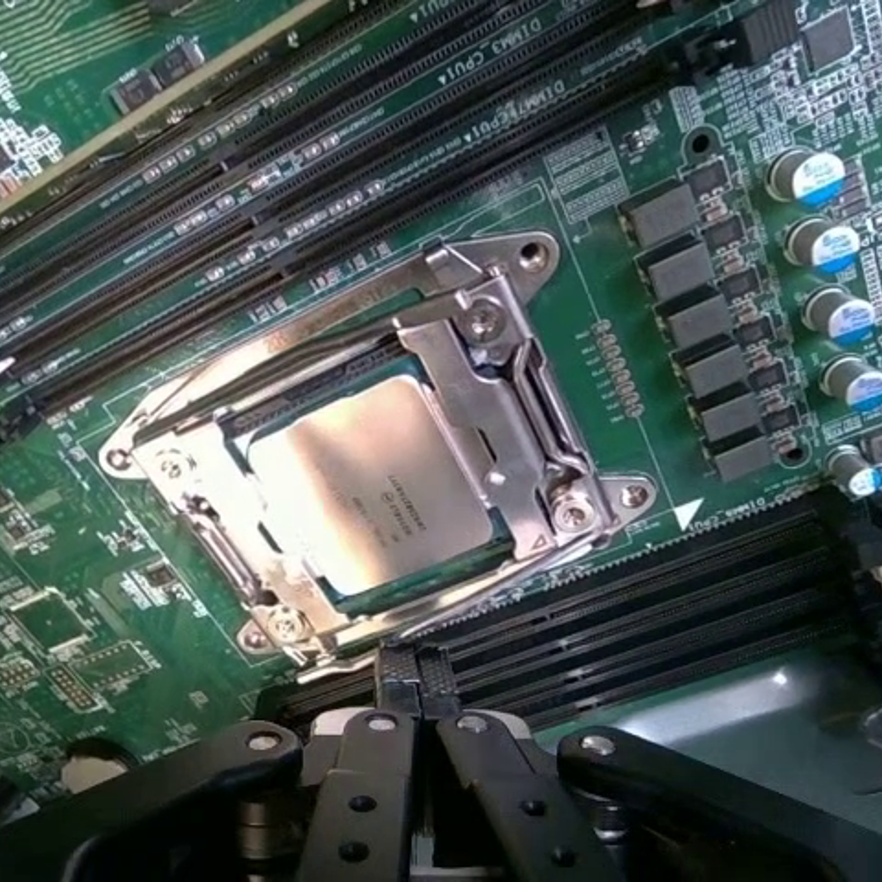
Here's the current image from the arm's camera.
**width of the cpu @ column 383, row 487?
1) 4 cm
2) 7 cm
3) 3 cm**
1

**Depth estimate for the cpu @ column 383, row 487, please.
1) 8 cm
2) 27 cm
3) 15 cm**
3

